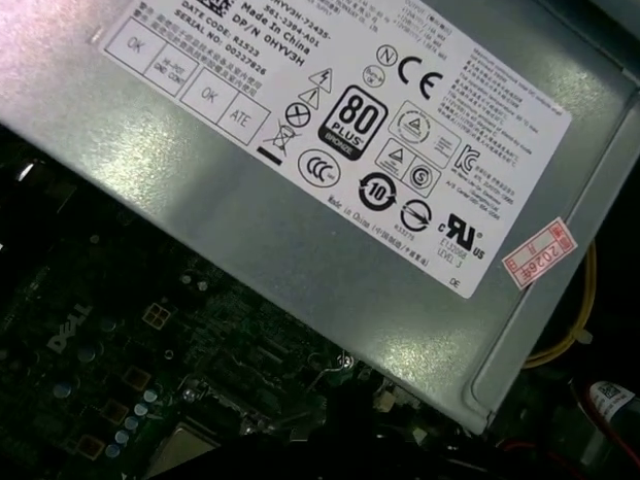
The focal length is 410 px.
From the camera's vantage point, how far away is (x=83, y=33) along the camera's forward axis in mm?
67

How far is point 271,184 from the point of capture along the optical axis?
7.1 cm

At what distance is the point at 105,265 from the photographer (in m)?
0.199

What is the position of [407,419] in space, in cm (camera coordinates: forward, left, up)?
(20.4, -4.4, -9.1)

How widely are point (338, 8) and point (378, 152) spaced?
0.090 feet

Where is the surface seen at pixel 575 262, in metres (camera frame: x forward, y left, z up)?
(0.078, -0.050, -0.004)

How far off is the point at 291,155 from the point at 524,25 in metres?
0.054

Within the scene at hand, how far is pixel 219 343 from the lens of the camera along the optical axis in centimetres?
20.6

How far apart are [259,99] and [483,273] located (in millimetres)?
52

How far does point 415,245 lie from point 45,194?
0.165 m

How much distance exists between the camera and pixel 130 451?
0.642 feet

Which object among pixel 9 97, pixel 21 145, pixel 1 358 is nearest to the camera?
pixel 9 97

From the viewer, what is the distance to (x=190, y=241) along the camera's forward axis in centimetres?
6.9

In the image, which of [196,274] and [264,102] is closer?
[264,102]

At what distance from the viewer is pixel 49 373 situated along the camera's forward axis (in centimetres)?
19.3

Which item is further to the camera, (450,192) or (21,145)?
(21,145)

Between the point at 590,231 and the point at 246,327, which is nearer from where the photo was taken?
the point at 590,231

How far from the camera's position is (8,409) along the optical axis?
19.0 centimetres

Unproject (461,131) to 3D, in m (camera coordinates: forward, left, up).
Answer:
(0.076, -0.027, 0.020)

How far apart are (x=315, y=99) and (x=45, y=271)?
0.184 metres

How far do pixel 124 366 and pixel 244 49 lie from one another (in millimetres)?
178

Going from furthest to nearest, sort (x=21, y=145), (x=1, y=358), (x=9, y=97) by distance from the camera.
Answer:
(x=1, y=358) → (x=21, y=145) → (x=9, y=97)

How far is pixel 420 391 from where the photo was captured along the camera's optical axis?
7.2cm
